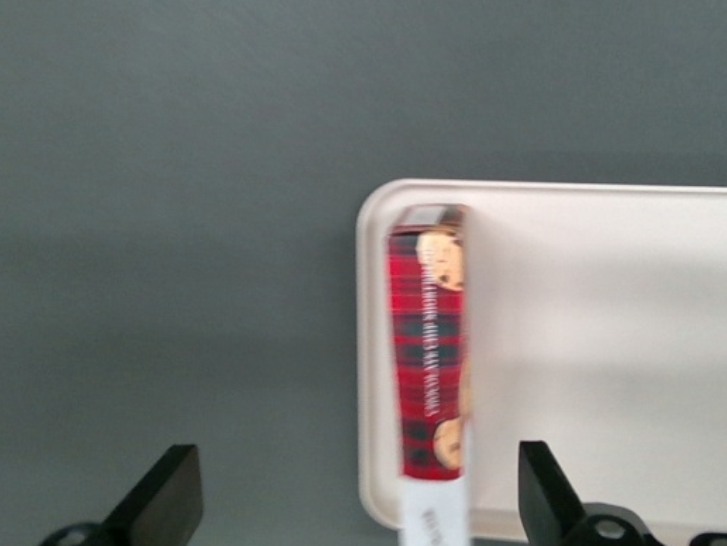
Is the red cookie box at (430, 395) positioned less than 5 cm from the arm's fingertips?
No

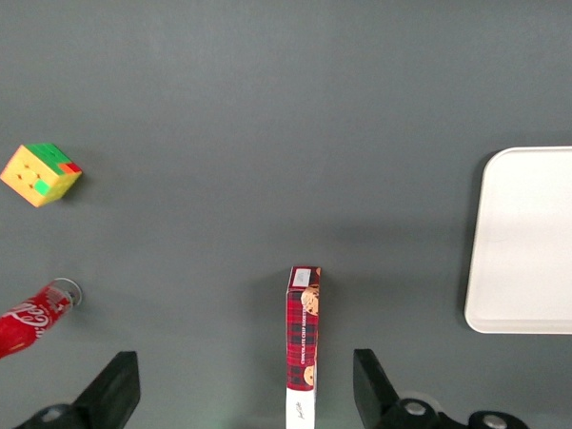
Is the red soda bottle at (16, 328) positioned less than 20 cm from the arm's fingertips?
No

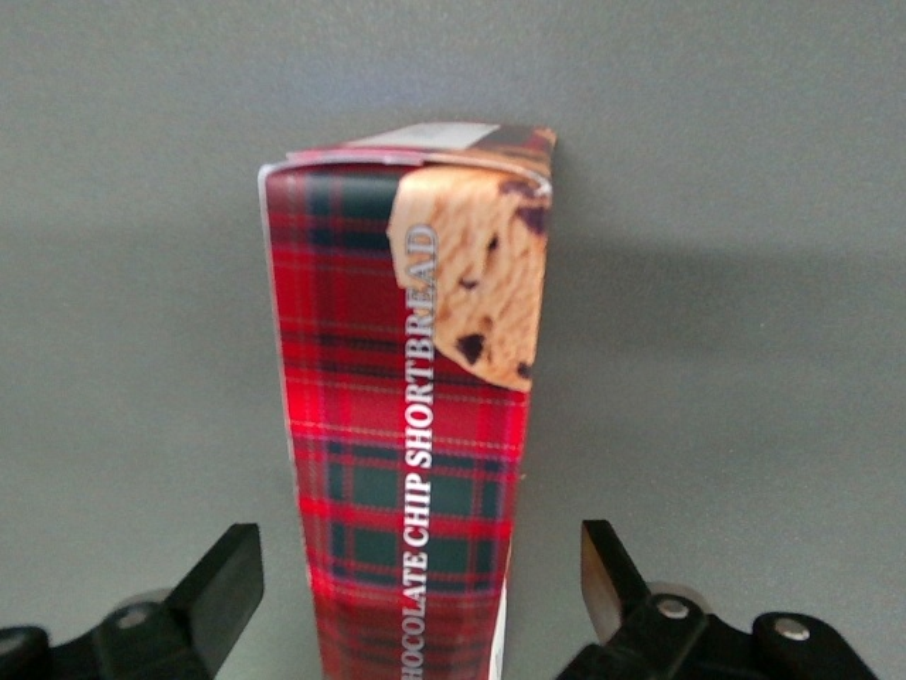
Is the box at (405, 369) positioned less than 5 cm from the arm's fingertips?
No

